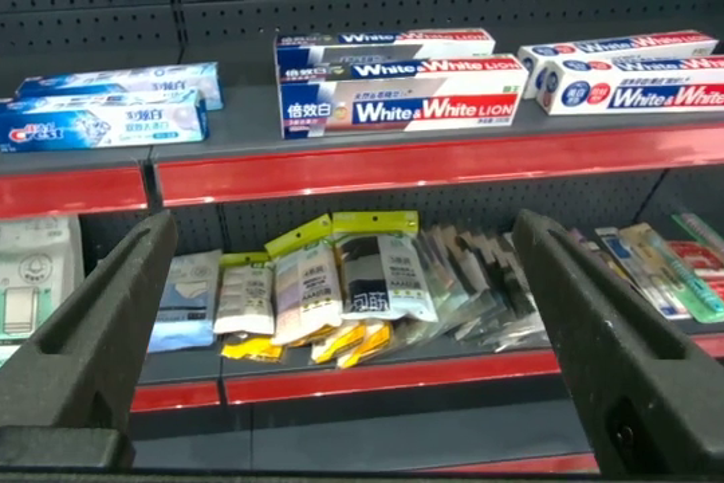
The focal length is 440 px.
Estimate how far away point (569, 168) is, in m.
0.438
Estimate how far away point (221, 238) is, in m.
0.861
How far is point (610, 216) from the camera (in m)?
0.960
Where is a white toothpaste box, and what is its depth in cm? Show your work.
Location: (675, 85)
Edge pixels: (637, 60), (639, 111)
Span in the image = √((639 − 637)² + (111 − 60)²) = 51 px
True span ≈ 5.0 cm
Depth = focal length × true span ÷ span in the image = 440 × 5.0 ÷ 51 = 43.1 cm
